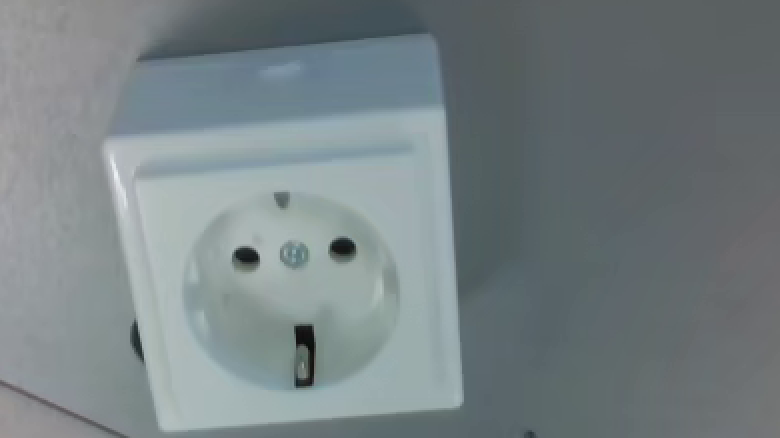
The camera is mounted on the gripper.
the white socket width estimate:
5.8 cm
